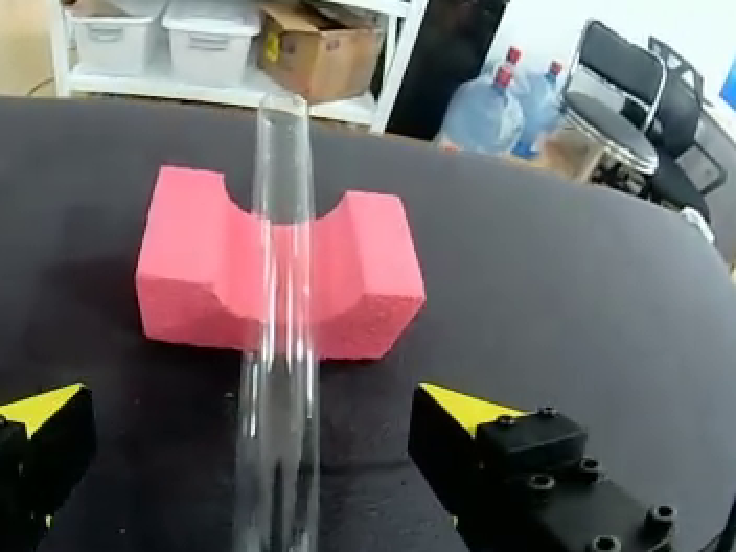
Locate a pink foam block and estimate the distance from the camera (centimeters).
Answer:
(366, 279), 12.2 centimeters

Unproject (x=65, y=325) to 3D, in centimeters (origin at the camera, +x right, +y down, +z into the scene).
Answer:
(-9.6, 1.8, 11.8)

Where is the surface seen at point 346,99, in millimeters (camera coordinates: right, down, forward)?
(-61, -626, 1489)

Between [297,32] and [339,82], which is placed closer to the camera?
[297,32]

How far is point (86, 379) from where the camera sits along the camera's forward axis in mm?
111

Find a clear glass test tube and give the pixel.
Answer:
(279,440)

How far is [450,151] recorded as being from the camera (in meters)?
0.265

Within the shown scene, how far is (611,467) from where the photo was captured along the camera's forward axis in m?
0.156

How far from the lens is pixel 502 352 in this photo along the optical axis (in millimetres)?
176

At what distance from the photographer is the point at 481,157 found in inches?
10.73

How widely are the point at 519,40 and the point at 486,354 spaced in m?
2.015

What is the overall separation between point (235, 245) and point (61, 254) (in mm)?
73

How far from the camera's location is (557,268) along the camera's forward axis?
0.226 metres

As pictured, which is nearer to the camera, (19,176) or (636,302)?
(19,176)

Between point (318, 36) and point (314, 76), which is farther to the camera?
point (314, 76)

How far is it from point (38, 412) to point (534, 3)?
2115 mm

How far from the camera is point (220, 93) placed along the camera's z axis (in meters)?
1.301

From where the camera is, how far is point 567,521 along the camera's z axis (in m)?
0.057

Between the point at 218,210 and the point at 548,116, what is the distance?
199.2cm
